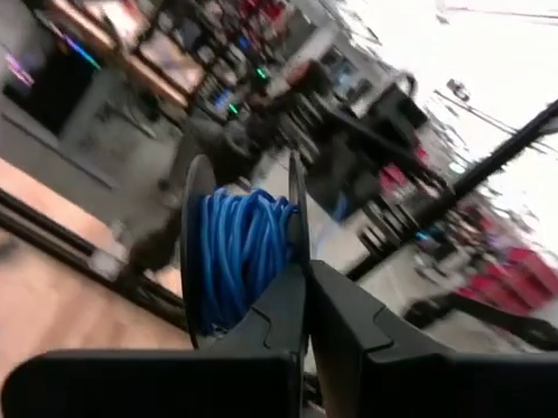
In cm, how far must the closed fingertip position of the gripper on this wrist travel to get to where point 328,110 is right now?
29.2

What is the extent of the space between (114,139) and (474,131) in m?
4.20

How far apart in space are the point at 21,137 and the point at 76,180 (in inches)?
14.85

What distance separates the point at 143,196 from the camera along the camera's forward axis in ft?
9.00

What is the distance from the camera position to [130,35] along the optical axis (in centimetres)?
211.3

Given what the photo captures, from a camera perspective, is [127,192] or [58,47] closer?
[58,47]

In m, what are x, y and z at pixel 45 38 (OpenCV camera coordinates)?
(-1.339, -0.977, 2.123)

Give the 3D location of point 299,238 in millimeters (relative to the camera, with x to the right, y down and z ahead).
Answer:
(6, 9, 108)

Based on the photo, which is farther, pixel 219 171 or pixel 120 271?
pixel 120 271

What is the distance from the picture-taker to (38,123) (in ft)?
7.66

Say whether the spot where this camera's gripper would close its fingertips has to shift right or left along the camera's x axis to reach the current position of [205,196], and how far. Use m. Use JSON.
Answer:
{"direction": "left", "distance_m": 0.032}

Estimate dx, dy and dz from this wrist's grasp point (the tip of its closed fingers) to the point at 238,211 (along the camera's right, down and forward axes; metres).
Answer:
(-0.020, -0.019, 0.006)

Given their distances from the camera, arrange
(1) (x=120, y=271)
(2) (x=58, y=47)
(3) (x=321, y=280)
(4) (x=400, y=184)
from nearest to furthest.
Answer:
(3) (x=321, y=280)
(4) (x=400, y=184)
(1) (x=120, y=271)
(2) (x=58, y=47)

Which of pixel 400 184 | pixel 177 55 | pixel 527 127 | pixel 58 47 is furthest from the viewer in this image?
pixel 177 55

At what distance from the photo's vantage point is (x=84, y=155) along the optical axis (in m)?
2.54

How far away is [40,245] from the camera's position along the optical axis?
2.437 feet

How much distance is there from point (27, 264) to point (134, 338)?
0.25 m

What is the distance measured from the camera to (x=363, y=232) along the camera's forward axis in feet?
1.29

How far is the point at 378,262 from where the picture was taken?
0.79m

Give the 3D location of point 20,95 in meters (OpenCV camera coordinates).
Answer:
(-1.596, -0.698, 2.275)

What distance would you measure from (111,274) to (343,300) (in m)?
0.83

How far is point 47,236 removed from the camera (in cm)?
76.3

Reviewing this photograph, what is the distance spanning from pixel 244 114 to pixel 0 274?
2.14 m

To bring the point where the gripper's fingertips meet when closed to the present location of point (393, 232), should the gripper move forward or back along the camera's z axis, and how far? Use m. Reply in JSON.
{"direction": "forward", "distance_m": 0.288}

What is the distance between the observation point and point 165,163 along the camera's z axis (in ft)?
10.87

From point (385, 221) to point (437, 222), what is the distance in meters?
0.41

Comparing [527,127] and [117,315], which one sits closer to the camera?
[527,127]
